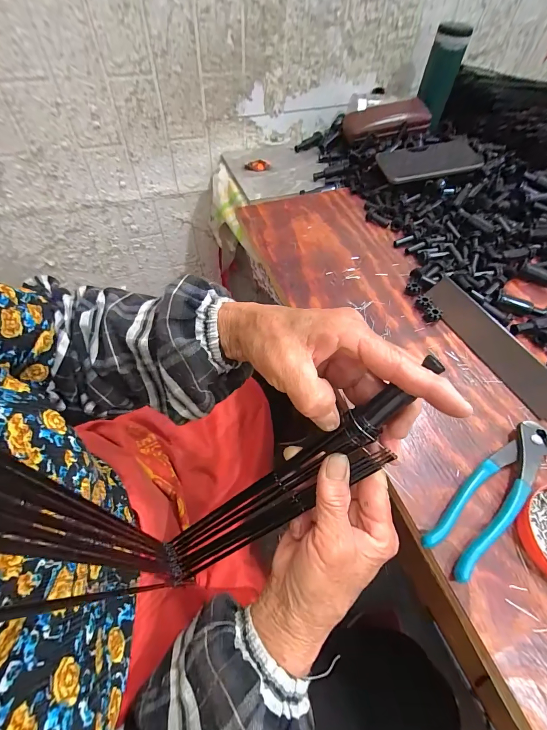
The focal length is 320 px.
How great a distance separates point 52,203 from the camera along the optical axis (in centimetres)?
64.6

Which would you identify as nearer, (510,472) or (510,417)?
(510,472)

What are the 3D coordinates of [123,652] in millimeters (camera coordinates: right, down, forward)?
(-100, 193, 217)

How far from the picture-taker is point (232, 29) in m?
0.55

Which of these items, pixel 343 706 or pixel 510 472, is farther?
pixel 343 706

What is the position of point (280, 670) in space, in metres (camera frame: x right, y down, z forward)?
(0.004, 0.191, 0.203)

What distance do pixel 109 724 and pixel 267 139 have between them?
2.879 feet

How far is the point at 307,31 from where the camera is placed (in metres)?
0.59

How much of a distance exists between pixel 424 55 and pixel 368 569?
37.23 inches

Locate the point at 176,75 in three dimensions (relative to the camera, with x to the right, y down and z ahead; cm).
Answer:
(-17.0, -50.5, 56.5)

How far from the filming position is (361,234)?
51.4cm

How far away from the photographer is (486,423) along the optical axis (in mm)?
325

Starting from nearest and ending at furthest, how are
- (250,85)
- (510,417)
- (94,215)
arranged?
(510,417) → (250,85) → (94,215)

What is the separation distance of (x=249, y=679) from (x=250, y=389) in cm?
41.5

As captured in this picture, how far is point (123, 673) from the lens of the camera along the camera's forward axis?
21.0 centimetres

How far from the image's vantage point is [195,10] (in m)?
0.51

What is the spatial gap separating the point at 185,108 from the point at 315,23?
0.28 meters

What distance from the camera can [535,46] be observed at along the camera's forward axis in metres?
0.73

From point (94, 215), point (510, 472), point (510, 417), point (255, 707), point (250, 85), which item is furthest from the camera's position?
point (94, 215)

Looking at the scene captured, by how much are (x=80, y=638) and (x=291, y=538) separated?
14.0 centimetres

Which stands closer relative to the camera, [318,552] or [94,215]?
[318,552]

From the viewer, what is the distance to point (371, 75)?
0.68 m

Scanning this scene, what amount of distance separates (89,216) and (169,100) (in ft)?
0.92
